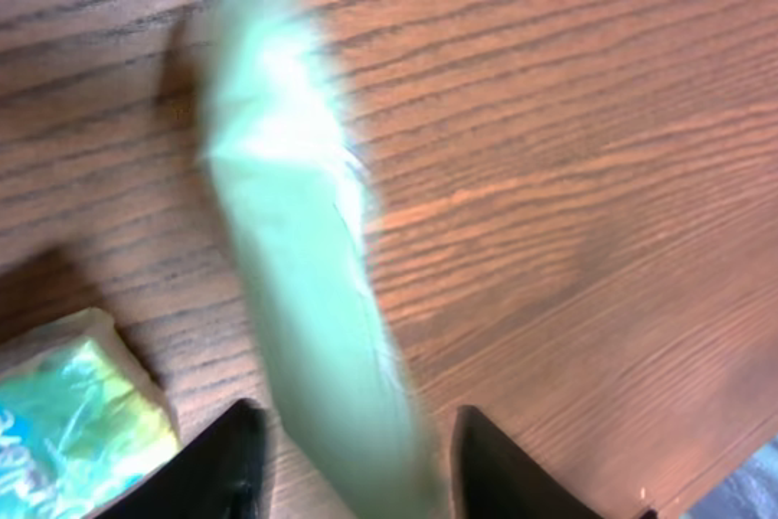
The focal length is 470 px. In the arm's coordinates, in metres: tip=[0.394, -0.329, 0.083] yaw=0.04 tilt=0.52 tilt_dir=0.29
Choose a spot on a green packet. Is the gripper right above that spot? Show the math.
Green packet: pixel (36, 433)
Going straight down, the gripper lands at: (240, 288)
Error right in the image ≈ -0.062 m
Error up in the image ≈ -0.019 m
Image right, in the arm's axes = (cos(yaw), sin(yaw)) = (cos(0.04), sin(0.04)) = (0.999, 0.040)
Image up, in the arm's axes = (-sin(yaw), cos(yaw)) = (-0.040, 0.999)
Move = error right × image right + error up × image up = -0.062 × (0.999, 0.040) + (-0.019) × (-0.040, 0.999) = (-0.061, -0.021) m
Goal = tip + move = (0.394, -0.329) + (-0.061, -0.021) = (0.333, -0.350) m
Distance to move = √((-0.061)² + (-0.021)²) = 0.065 m
Lined up (within 0.02 m)? 0.065 ≥ 0.02, so no
